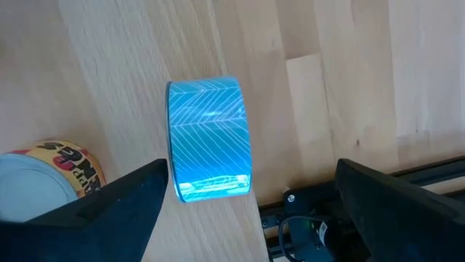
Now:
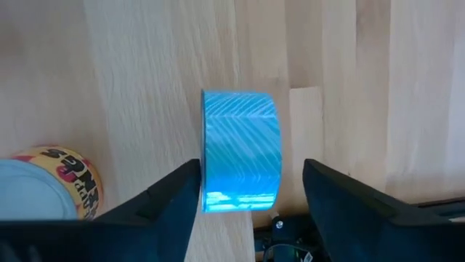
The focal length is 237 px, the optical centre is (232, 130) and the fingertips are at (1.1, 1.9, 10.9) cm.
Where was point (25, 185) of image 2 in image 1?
[26, 178]
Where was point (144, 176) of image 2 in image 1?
[142, 159]
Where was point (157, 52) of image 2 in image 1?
[136, 36]
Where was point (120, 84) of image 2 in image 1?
[105, 71]
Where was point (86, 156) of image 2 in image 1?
[83, 146]
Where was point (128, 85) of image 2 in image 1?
[112, 72]
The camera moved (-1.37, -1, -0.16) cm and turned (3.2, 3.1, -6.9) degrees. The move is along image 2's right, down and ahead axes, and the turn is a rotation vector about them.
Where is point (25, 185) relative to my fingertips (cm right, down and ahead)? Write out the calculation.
Same point in image 1: (26, 178)
Lens distortion: small
Without the rotation = (26, 178) rotated by (-3.2, -3.1, 6.9) degrees = (-5, 167)
Shift in x = -5 − 25 = -30 px
Pixels from centre = -5 − 232 = -237 px
Depth = (focal length × move right − pixels from centre × move ahead) ÷ shift = (237 × (-1.37) − (-237) × (-0.16)) ÷ (-30) = (-324.69 − 37.92) ÷ (-30) = -362.61 ÷ (-30) = 12.1 cm
Right of the camera ≈ -10.8 cm
Down from the camera ≈ 2.9 cm
From the fingertips = (right, down, depth) − fingertips = (-10.8, 2.9, 12.1) − (1.1, 1.9, 10.9) = (-11.9, 1.0, 1.2) cm
Between the fingers? no
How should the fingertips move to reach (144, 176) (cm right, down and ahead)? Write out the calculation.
Same point in image 1: (142, 159)
Lens distortion: small
Without the rotation = (142, 159) rotated by (-3.2, -3.1, 6.9) degrees = (123, 161)
Shift in x = 123 − 144 = -21 px
Pixels from centre = 123 − 232 = -109 px
Depth = (focal length × move right − pixels from centre × move ahead) ÷ shift = (237 × (-1.37) − (-109) × (-0.16)) ÷ (-21) = (-324.69 − 17.44) ÷ (-21) = -342.13 ÷ (-21) = 16.3 cm
Right of the camera = (x − centre x) × depth ÷ focal length = (144 − 232) × 16.3 ÷ 237 = -6.1 cm
Down from the camera = (y − centre y) × depth ÷ focal length = (176 − 130) × 16.3 ÷ 237 = 3.2 cm
From the fingertips = (right, down, depth) − fingertips = (-6.1, 3.2, 16.3) − (1.1, 1.9, 10.9) = (-7.2, 1.3, 5.4) cm
Between the fingers? no
